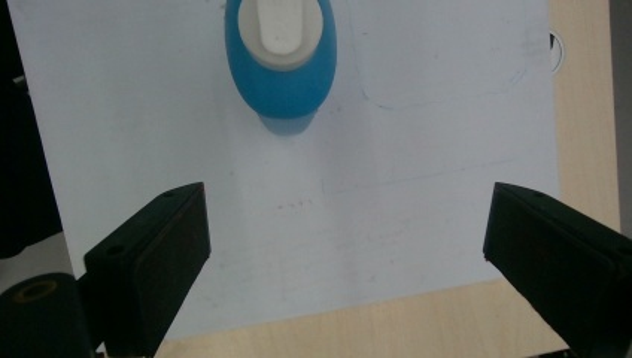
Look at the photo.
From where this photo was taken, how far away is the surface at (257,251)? 32.5 cm
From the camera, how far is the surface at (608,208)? 36.5 cm
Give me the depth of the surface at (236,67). 15.2 cm
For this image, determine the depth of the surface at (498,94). 33.2 cm
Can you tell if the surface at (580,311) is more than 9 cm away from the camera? Nope
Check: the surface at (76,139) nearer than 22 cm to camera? Nope
